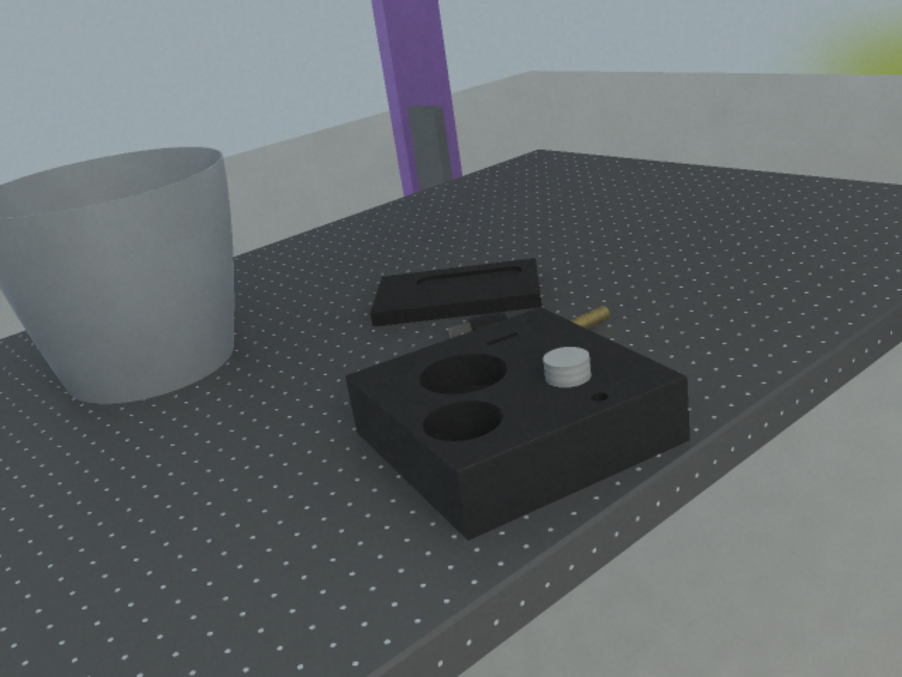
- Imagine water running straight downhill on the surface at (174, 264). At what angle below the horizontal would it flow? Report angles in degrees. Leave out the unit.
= 81
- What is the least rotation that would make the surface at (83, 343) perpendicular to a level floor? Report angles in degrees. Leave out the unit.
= 12
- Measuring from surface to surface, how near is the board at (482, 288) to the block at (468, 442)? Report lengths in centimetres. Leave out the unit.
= 8.9
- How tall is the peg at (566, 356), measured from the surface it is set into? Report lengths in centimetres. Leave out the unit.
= 1.1
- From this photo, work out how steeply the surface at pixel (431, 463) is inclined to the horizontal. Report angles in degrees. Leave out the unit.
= 90
